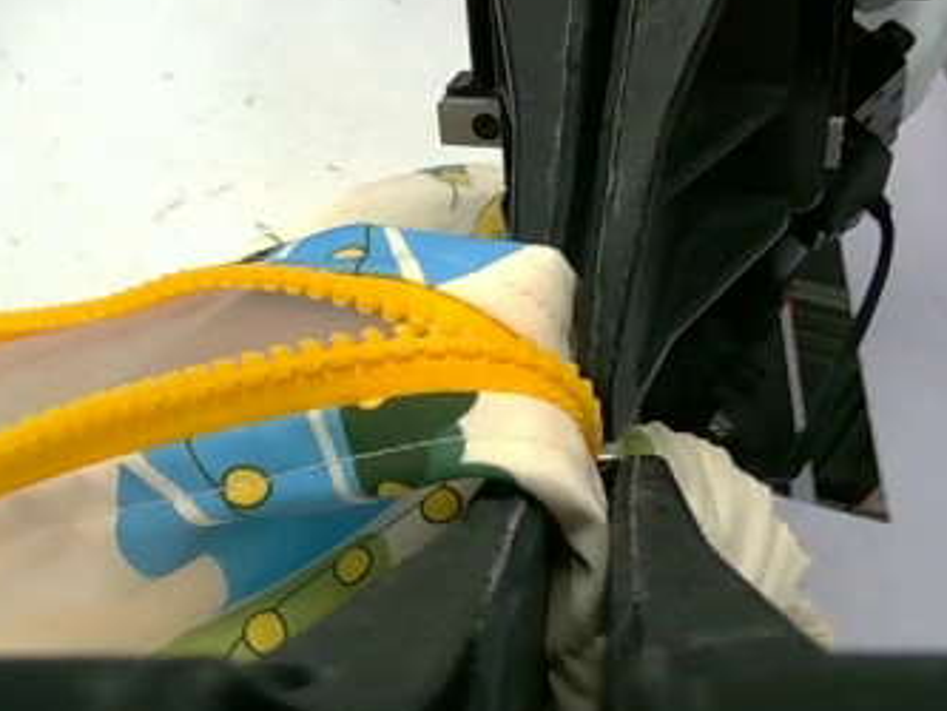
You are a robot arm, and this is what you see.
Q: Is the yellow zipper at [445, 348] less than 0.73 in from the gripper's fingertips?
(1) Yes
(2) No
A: 2
